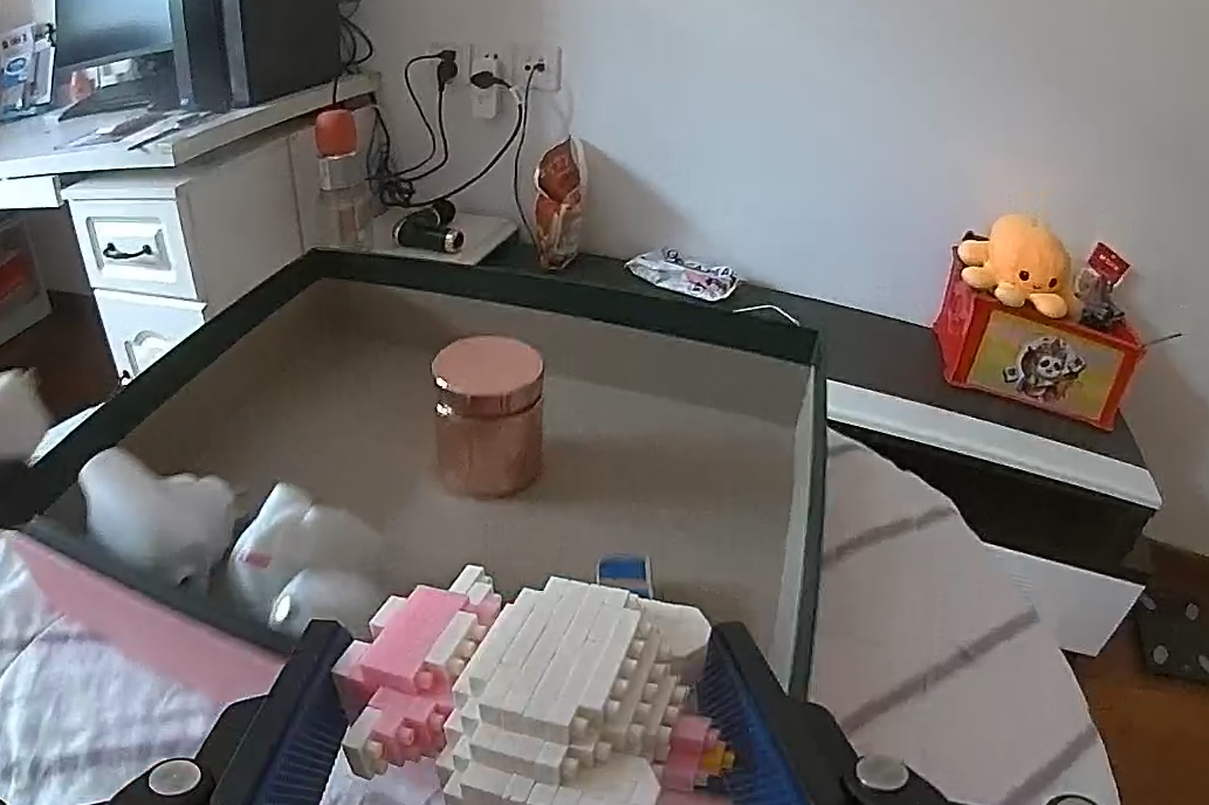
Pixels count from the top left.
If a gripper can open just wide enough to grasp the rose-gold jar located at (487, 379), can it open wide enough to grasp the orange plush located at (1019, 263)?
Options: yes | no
no
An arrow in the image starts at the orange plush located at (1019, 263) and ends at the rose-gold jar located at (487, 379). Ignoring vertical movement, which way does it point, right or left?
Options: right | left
left
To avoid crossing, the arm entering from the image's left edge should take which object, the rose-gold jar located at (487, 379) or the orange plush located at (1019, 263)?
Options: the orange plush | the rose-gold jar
the rose-gold jar
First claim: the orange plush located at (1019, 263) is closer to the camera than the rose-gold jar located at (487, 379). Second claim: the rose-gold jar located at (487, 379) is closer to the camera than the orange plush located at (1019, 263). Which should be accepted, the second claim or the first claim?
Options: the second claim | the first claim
the second claim
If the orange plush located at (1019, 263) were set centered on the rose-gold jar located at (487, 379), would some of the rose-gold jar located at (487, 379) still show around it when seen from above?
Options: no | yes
no
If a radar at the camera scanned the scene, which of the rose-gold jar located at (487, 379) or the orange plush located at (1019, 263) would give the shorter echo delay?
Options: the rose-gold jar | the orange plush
the rose-gold jar
